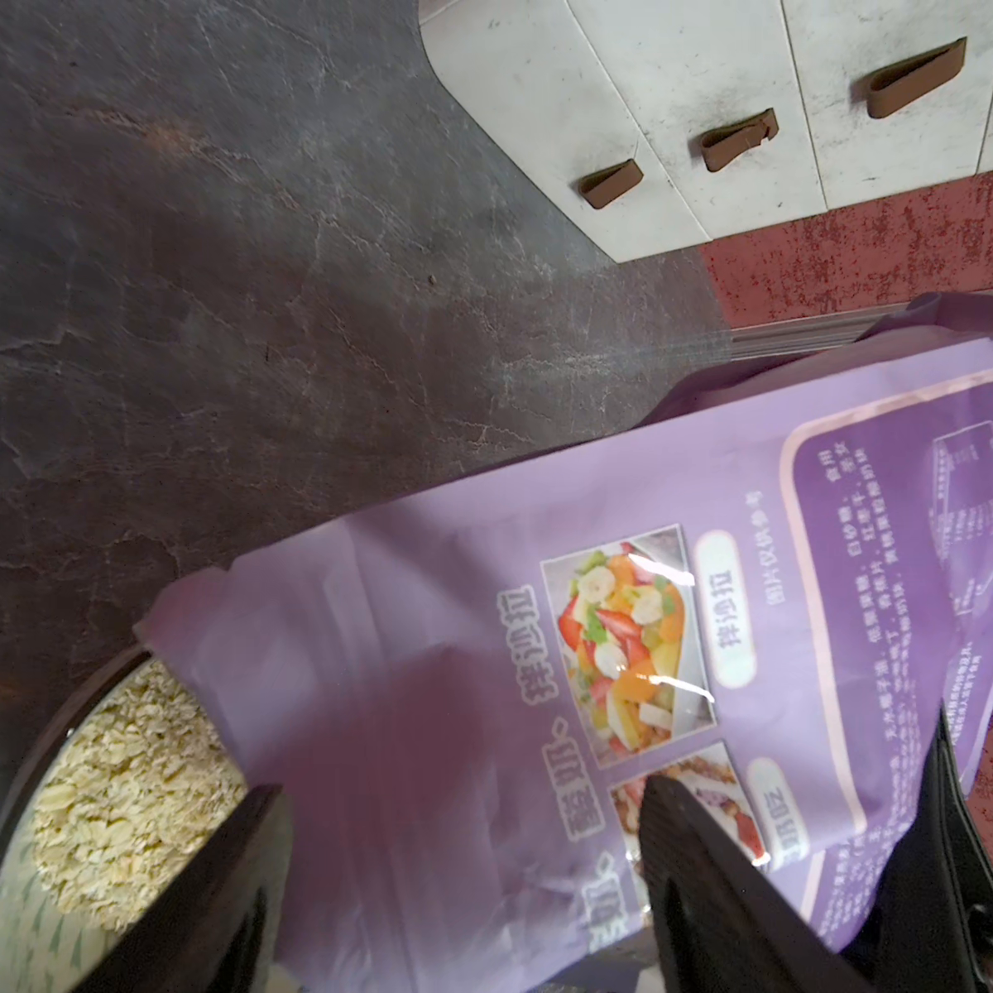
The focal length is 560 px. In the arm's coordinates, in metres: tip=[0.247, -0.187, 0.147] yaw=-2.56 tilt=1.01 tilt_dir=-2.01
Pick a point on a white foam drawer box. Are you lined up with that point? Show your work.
White foam drawer box: pixel (695, 122)
Spot straight below the gripper: (443, 799)
Gap right in the picture ≈ 0.249 m
Gap up in the picture ≈ 0.240 m
Picture right, in the arm's axes = (cos(yaw), sin(yaw)) = (cos(-2.56), sin(-2.56)) = (-0.836, -0.549)
Picture up, in the arm's axes = (-sin(yaw), cos(yaw)) = (0.549, -0.836)
Move = gap right × picture right + gap up × picture up = 0.249 × (-0.836, -0.549) + 0.240 × (0.549, -0.836) = (-0.076, -0.337) m
New position = tip + move = (0.247, -0.187) + (-0.076, -0.337) = (0.171, -0.524) m
Length of the move = √((-0.076)² + (-0.337)²) = 0.345 m
Lined up (within 0.02 m)? 0.345 ≥ 0.02, so no
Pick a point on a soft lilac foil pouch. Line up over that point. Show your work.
Soft lilac foil pouch: pixel (849, 511)
Spot straight below the gripper: (443, 799)
Gap right in the picture ≈ 0.066 m
Gap up in the picture ≈ 0.046 m
Picture right, in the arm's axes = (cos(yaw), sin(yaw)) = (cos(-2.56), sin(-2.56)) = (-0.836, -0.549)
Picture up, in the arm's axes = (-sin(yaw), cos(yaw)) = (0.549, -0.836)
Move = gap right × picture right + gap up × picture up = 0.066 × (-0.836, -0.549) + 0.046 × (0.549, -0.836) = (-0.030, -0.075) m
New position = tip + move = (0.247, -0.187) + (-0.030, -0.075) = (0.217, -0.262) m
Length of the move = √((-0.030)² + (-0.075)²) = 0.081 m
Lined up before moving (within 0.02 m)? 0.081 ≥ 0.02, so no
